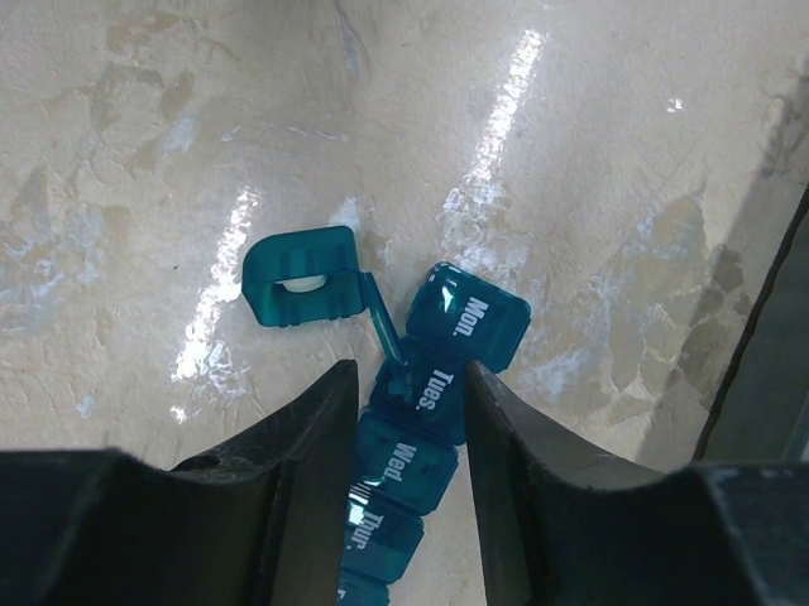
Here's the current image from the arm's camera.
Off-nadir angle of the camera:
6 degrees
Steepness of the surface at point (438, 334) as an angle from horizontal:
0 degrees
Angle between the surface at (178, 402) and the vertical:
90 degrees
